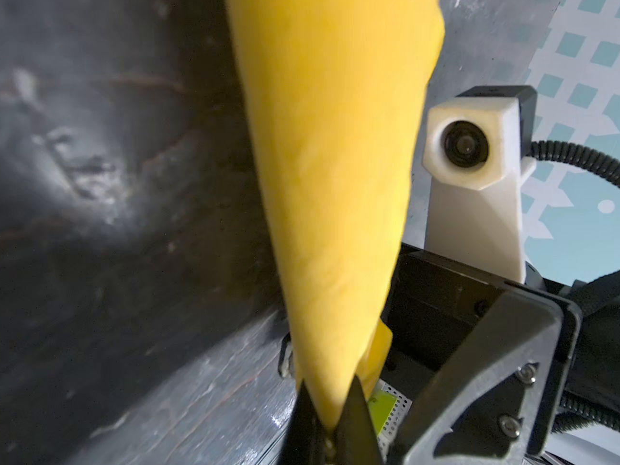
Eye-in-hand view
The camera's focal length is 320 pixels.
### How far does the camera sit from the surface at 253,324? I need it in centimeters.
11.2 centimeters

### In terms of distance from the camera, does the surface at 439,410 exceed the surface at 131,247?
yes

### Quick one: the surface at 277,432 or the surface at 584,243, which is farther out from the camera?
the surface at 584,243

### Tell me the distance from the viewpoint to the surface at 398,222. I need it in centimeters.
7.5 centimeters

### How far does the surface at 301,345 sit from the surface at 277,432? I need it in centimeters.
15.9 centimeters

